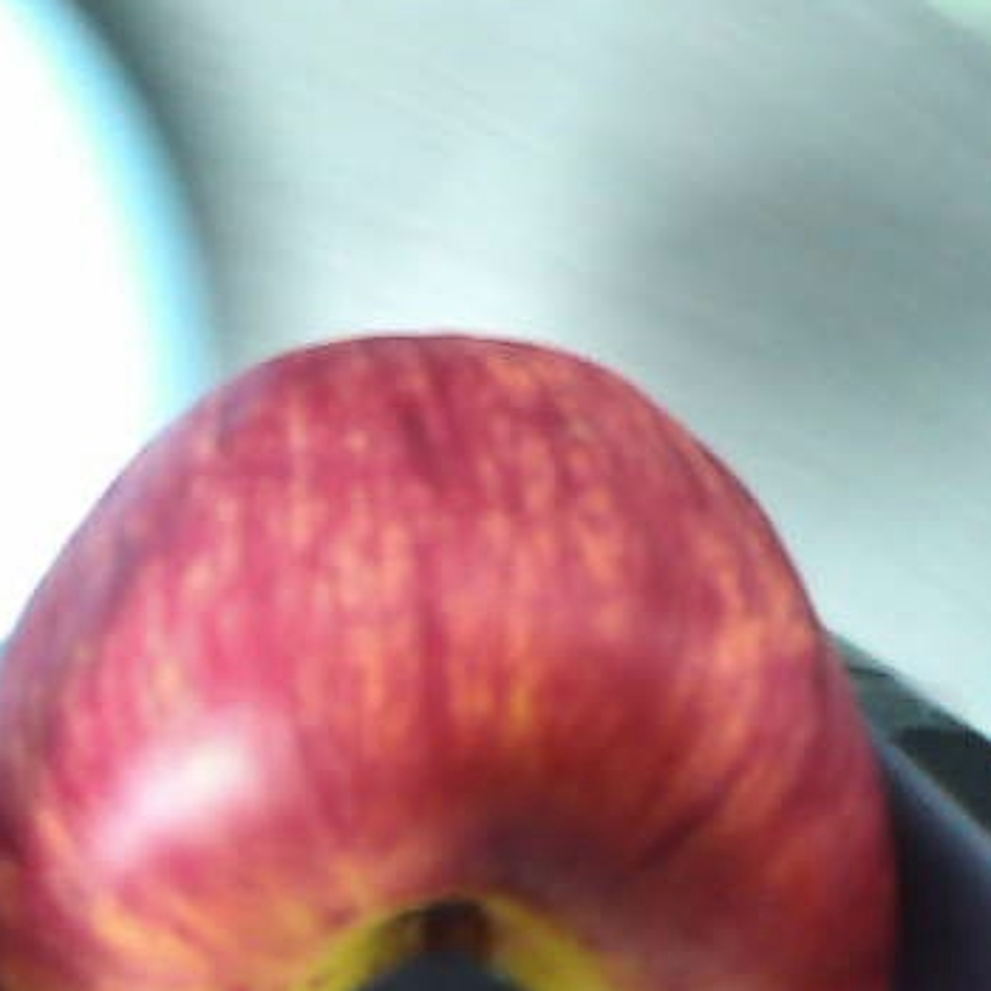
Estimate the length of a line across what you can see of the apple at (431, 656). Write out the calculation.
Actual size ≈ 4.1 cm
Endpoints: (431, 338), (431, 932)
Size in pixels = 932 - 338 = 594 px
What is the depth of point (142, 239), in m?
0.231
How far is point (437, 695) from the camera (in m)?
0.075
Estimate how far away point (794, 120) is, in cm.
20.9
